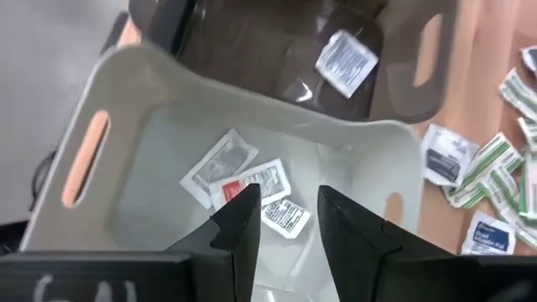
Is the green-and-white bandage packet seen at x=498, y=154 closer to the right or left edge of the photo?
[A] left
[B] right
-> B
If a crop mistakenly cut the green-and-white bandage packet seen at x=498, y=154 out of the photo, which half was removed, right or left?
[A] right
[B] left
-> A
